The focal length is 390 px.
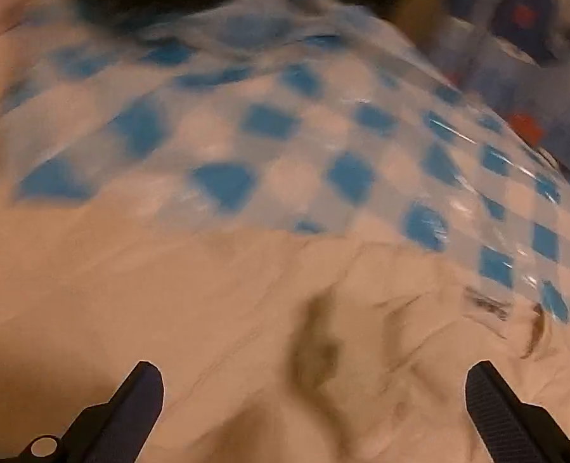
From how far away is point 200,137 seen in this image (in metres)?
0.383

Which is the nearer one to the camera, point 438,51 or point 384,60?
point 384,60

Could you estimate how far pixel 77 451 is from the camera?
0.066 meters

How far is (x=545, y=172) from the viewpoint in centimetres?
58.6

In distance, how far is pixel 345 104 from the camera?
0.485 m

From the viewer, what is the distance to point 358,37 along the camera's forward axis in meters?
0.515

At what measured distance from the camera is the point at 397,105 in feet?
1.707

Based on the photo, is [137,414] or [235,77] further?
[235,77]

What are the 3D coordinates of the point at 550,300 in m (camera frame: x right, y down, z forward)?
(0.359, 0.089, 0.437)

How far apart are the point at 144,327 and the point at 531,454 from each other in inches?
7.80

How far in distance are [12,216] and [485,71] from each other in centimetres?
89.2

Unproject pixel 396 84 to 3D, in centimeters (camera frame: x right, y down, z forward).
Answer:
(16.7, -22.8, 55.3)

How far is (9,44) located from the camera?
205 millimetres

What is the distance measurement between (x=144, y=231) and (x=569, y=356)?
44.6cm

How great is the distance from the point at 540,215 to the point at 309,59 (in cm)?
42.7

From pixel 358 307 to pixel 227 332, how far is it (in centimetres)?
11.7

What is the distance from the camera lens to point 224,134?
396 millimetres

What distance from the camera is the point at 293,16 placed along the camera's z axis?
20.24 inches

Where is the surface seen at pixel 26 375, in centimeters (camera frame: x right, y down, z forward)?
(-14.3, 7.5, 17.0)

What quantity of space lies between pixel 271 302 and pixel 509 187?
1.554 ft

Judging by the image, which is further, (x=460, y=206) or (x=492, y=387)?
(x=460, y=206)

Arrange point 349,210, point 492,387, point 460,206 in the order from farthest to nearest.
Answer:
point 460,206, point 349,210, point 492,387

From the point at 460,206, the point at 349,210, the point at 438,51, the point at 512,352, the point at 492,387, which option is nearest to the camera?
the point at 492,387
